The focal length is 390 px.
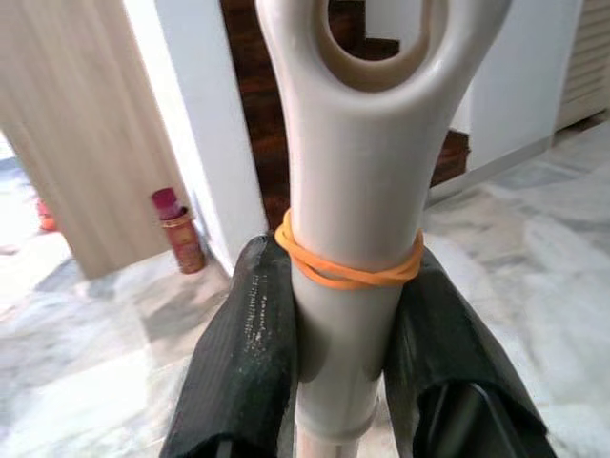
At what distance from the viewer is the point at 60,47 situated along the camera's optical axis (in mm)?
1106

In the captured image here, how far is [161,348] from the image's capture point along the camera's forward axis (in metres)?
1.095

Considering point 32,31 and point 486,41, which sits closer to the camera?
point 486,41

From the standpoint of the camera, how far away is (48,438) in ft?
3.016

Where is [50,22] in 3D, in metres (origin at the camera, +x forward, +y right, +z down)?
(1.073, -0.707, -0.566)

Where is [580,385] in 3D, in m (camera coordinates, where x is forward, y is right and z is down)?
(0.854, 0.608, 0.349)

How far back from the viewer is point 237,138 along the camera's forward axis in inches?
39.95

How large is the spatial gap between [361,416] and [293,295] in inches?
1.83

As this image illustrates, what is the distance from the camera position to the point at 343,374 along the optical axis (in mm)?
78

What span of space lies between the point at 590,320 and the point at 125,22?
1.529 metres

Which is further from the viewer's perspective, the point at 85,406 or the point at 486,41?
the point at 85,406

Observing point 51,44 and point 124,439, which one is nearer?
point 124,439

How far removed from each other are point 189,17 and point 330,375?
0.964 meters

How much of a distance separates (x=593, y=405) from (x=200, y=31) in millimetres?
1186

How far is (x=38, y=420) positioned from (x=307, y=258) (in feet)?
3.988

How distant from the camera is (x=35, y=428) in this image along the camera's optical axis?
944 mm

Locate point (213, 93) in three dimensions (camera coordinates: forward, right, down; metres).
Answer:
(0.940, -0.228, -0.326)

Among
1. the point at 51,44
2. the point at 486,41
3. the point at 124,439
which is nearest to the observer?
the point at 486,41

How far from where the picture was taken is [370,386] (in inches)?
3.39

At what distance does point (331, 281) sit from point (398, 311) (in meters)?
0.020

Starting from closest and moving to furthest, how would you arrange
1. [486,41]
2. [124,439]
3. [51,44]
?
1. [486,41]
2. [124,439]
3. [51,44]

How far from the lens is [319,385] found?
0.267 ft

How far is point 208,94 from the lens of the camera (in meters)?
0.936
